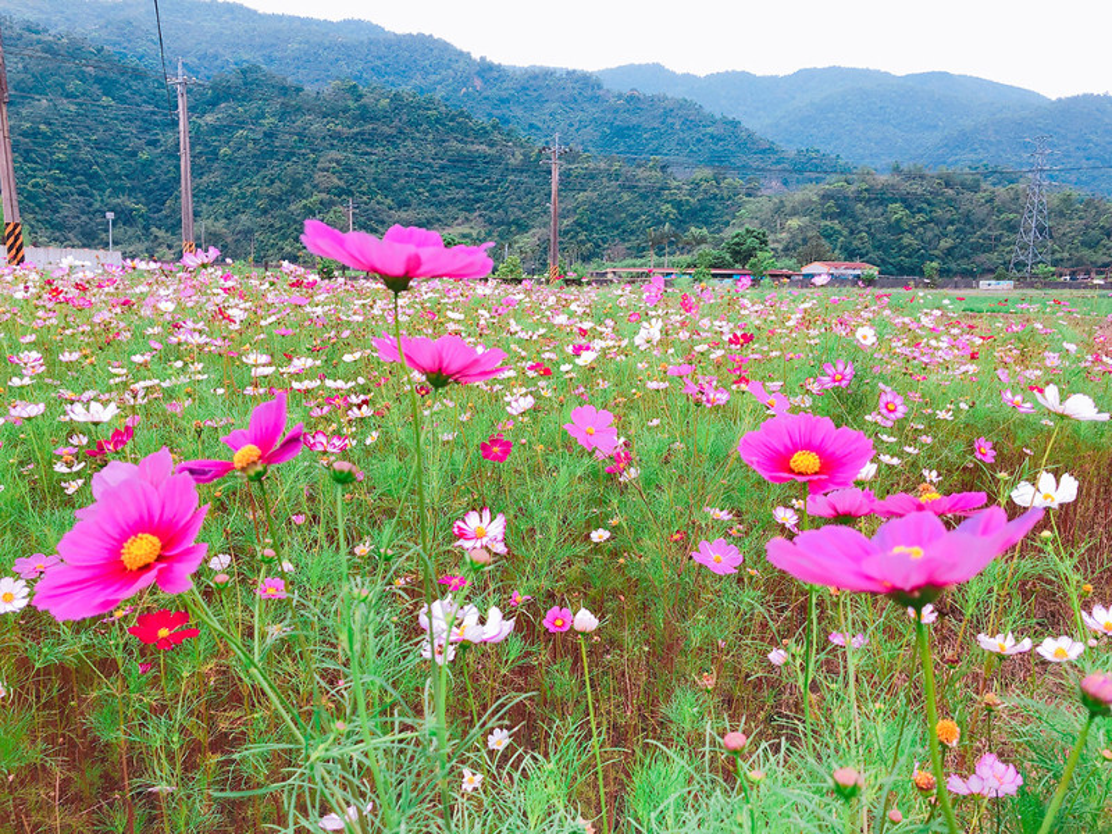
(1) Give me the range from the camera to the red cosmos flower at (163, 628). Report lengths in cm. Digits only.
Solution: 58.6
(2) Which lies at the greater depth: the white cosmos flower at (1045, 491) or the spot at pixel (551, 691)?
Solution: spot at pixel (551, 691)
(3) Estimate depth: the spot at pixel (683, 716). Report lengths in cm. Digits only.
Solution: 65.8
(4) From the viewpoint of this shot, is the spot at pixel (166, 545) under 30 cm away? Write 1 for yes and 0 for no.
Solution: 0
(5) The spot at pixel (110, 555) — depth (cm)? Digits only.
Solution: 36.5
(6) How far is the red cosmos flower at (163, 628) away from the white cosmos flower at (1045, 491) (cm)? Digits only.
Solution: 73.4
